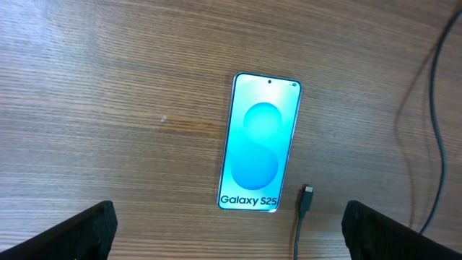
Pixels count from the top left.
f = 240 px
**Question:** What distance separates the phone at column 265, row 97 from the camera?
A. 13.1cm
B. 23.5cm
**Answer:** B

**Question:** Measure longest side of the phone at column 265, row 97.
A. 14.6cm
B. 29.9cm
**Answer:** A

